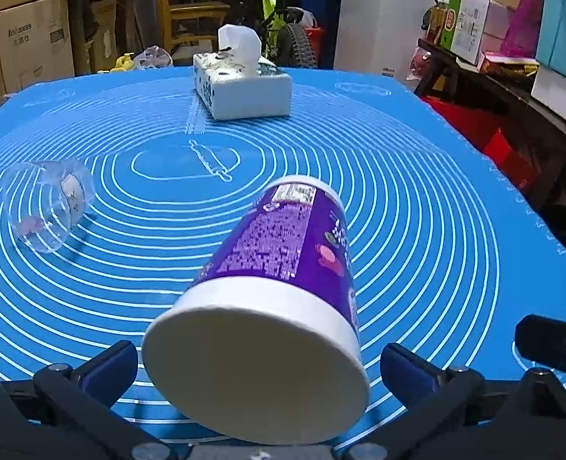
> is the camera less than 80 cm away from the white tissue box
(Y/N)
Y
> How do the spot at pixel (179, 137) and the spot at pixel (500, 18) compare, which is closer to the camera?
the spot at pixel (179, 137)
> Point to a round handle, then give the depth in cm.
round handle not visible
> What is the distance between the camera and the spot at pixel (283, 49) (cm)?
~88.8 cm
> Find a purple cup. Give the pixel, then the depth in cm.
(276, 290), 10.5 cm
